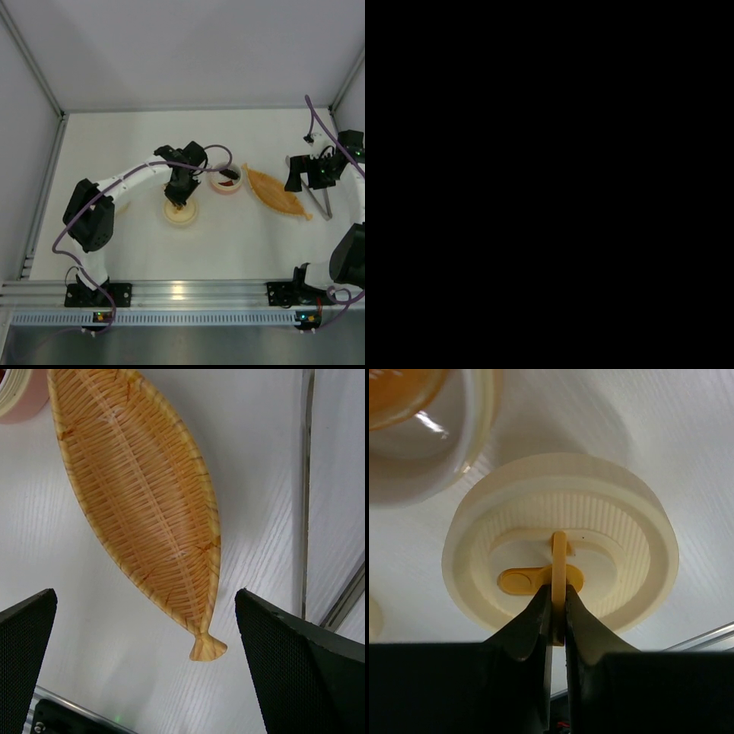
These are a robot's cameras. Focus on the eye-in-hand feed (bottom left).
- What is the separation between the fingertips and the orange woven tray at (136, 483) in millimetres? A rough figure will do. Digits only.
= 135
